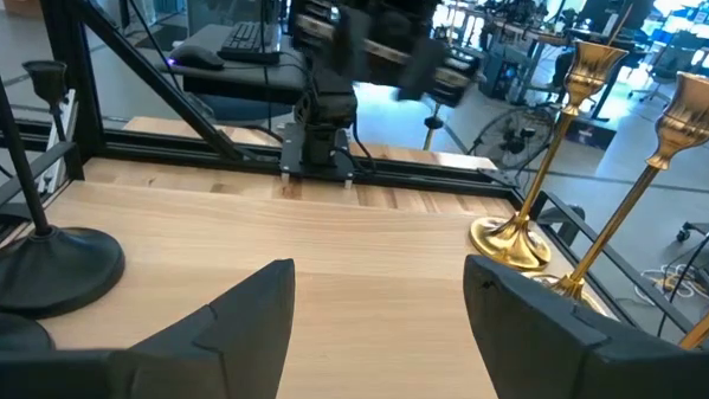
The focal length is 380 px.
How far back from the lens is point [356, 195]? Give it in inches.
25.3

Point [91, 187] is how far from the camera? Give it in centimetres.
29.4

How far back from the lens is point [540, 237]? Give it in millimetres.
352

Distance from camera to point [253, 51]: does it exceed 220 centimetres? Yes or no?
no

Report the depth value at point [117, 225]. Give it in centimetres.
26.4

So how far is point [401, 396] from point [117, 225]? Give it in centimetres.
21.8

